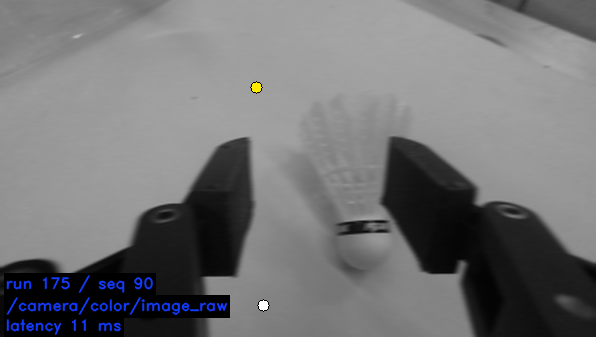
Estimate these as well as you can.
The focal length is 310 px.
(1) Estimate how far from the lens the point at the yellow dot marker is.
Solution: About 22.4 cm.
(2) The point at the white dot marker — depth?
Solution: About 14.9 cm.
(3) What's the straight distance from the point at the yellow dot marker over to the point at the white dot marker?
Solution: About 14.7 cm.
